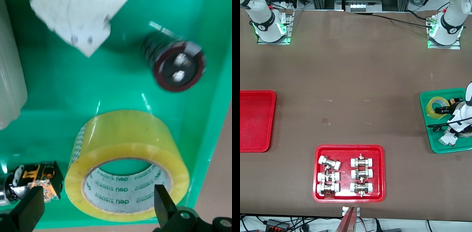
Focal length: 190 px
1. How distant is the tape @ 127,164 from the gripper fingertips, in inches? Tell me briefly.
Estimated at 2.4 inches.
